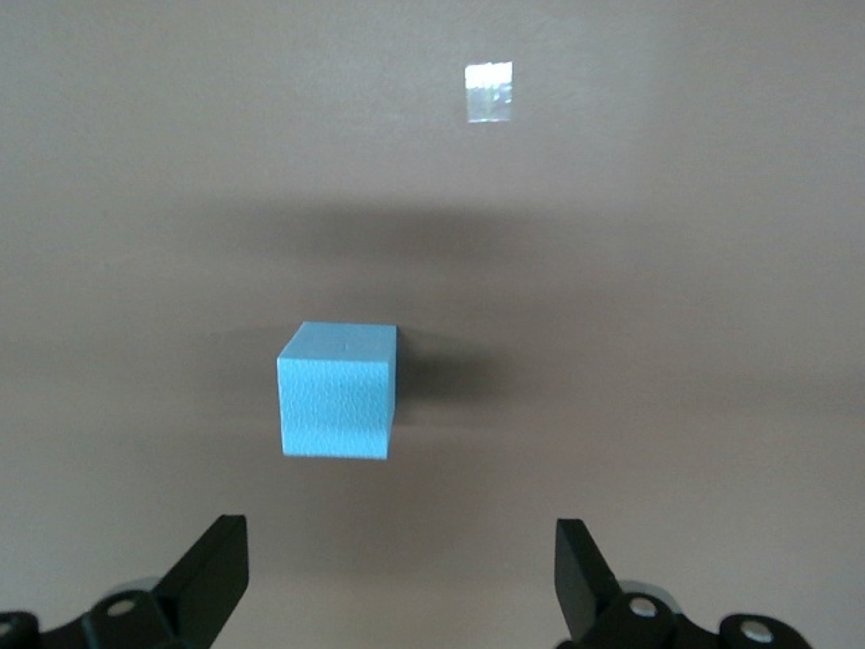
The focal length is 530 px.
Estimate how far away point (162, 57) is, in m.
0.282
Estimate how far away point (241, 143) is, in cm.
29.8
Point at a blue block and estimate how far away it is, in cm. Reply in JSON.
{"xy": [334, 368], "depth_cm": 28.1}
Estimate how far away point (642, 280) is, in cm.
32.9
